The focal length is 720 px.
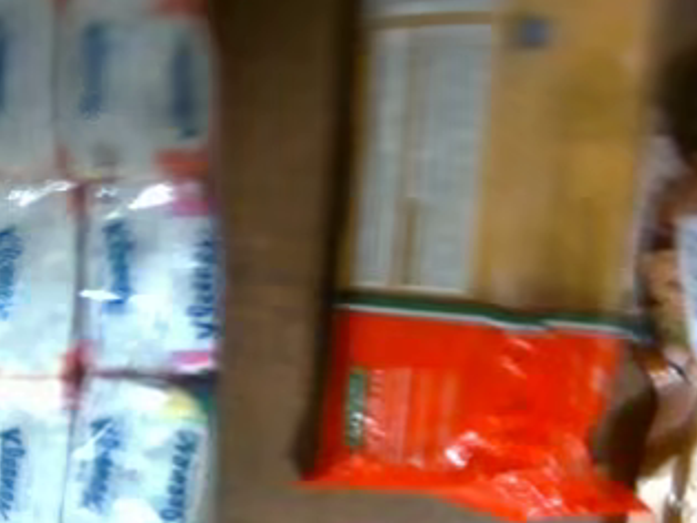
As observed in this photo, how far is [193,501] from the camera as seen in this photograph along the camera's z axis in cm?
18.7

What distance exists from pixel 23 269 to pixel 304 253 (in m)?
0.098

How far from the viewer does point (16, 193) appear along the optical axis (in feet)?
0.577

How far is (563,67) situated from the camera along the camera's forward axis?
214 mm

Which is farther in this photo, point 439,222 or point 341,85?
point 341,85

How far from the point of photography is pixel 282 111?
9.74 inches

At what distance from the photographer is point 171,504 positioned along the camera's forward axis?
0.181 meters

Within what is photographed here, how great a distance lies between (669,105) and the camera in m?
0.247

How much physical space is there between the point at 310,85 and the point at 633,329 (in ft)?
0.417

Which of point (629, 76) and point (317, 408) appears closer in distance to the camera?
point (629, 76)

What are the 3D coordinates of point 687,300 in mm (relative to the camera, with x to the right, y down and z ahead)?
(92, 11, 221)

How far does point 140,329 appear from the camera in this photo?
18.5 cm

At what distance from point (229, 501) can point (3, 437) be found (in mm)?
92

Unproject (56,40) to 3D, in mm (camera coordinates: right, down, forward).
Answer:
(-74, -57, 177)

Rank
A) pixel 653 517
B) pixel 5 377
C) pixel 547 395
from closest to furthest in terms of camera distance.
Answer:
pixel 5 377 → pixel 547 395 → pixel 653 517

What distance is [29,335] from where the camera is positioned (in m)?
0.177

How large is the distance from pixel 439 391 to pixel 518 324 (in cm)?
2.8

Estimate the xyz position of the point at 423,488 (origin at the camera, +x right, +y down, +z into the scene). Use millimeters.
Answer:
(21, 66, 212)

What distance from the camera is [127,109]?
18.1 centimetres

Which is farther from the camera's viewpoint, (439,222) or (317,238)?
(317,238)

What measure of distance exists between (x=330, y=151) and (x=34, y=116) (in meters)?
0.102

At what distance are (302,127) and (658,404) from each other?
0.140 metres

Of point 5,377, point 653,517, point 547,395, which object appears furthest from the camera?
point 653,517
